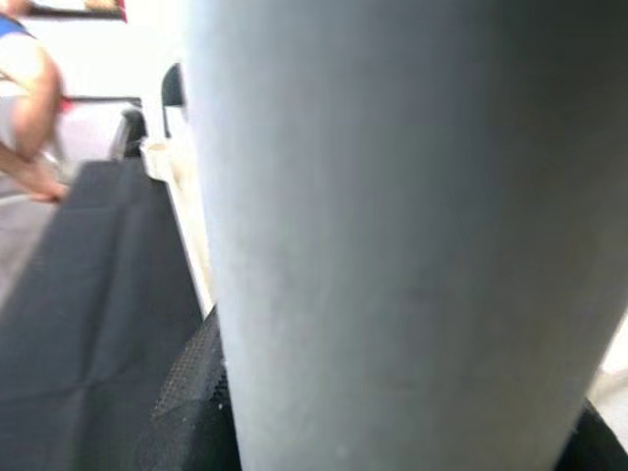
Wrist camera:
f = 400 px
Given the spot at 12,325 and the spot at 279,363, return the one farther from the camera.
The spot at 12,325, I'd say.
Given the spot at 412,281 and the spot at 70,435, return the one farther from the camera.
The spot at 70,435, I'd say.
Need depth of the spot at 444,455 from the camera. In m, please.
Close to 0.058 meters.
Please report the distance between the lens and the spot at 208,362. In m, please.
0.064 meters or so.
Tell me if the spot at 238,449 is nearer to the camera than 0.04 meters.
No
